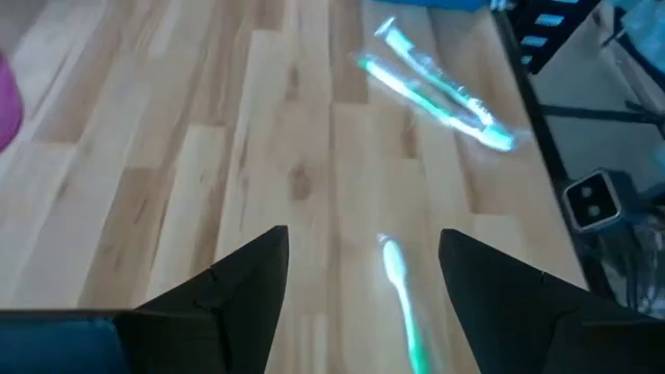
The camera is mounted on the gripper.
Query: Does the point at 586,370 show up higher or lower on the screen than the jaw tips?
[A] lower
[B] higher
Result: A
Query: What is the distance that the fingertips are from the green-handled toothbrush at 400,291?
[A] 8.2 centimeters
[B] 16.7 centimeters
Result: B
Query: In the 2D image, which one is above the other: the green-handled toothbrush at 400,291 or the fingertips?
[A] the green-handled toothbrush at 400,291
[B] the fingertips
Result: B
